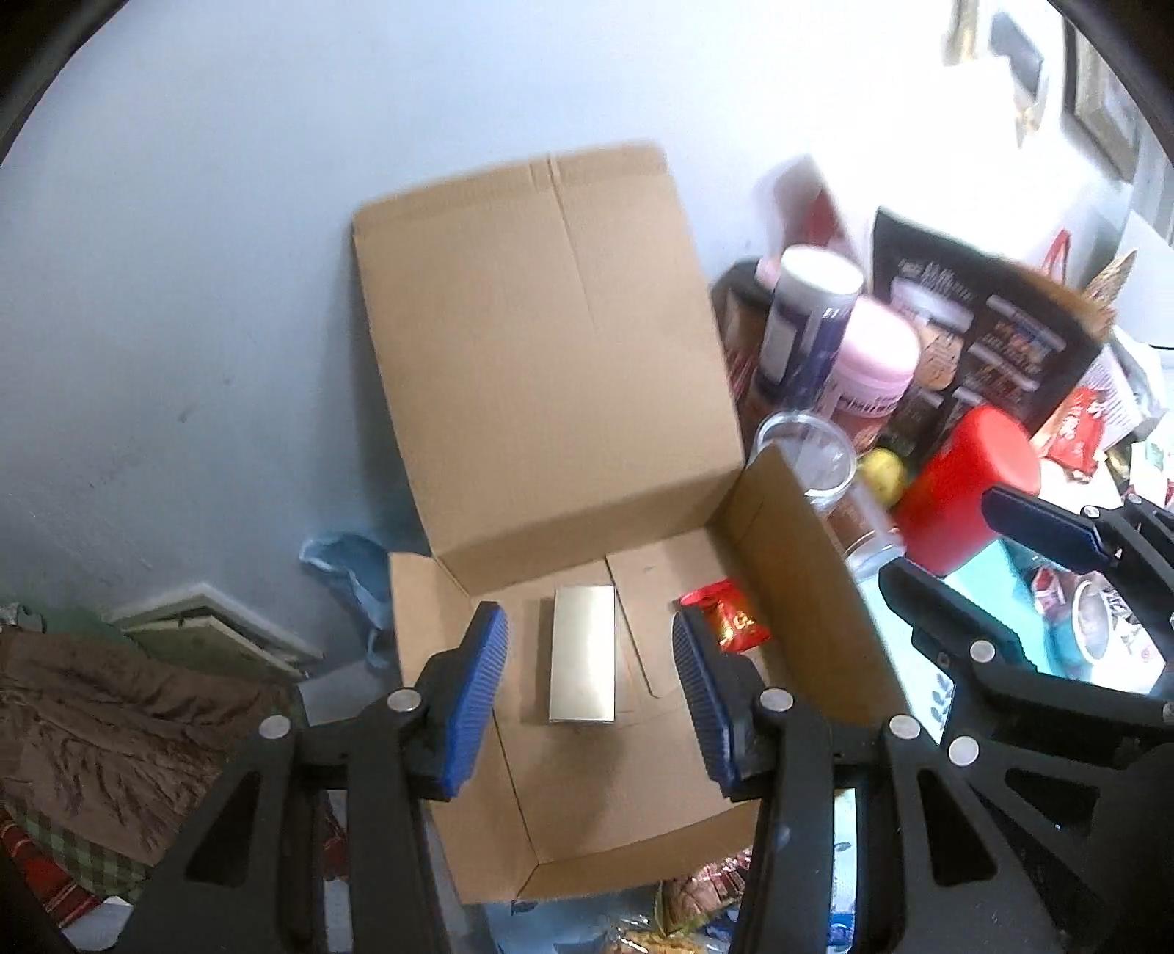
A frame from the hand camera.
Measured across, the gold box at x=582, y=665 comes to 4.4 centimetres.
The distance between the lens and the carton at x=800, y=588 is 28.0 centimetres.
